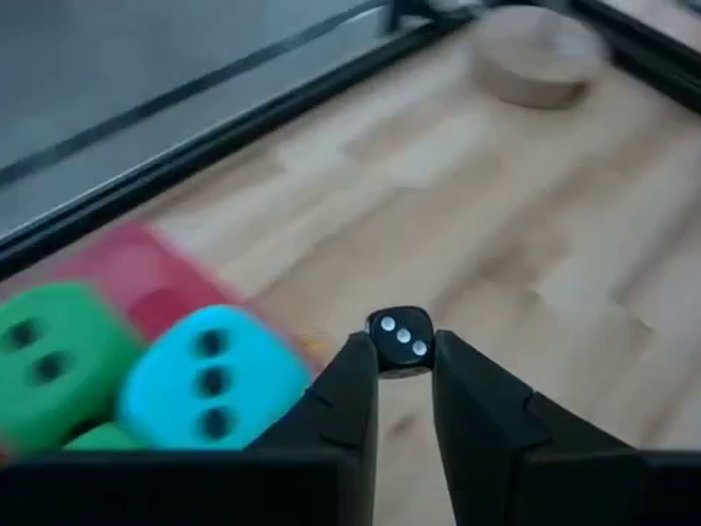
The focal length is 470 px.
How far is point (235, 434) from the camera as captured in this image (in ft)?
0.753

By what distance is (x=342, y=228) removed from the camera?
1.310 feet

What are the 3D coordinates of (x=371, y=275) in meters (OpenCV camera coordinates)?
(0.017, 0.010, 0.377)

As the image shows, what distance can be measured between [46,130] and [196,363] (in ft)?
5.405

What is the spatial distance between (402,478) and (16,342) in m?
0.234

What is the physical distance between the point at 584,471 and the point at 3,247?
0.421 metres

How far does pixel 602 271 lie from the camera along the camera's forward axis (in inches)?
15.29

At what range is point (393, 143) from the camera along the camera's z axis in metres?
0.455

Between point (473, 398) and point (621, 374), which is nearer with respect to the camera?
point (473, 398)

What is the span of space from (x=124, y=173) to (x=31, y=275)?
10.6cm

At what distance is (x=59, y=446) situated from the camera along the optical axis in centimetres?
24.4

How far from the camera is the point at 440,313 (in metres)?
0.361

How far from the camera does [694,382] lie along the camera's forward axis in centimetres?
34.0

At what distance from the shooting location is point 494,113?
0.487m

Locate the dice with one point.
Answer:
(206, 383)

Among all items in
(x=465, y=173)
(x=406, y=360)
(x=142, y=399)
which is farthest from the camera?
(x=465, y=173)

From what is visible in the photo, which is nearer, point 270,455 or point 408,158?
point 270,455

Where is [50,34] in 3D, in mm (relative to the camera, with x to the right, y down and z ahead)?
(-1039, -793, 1659)
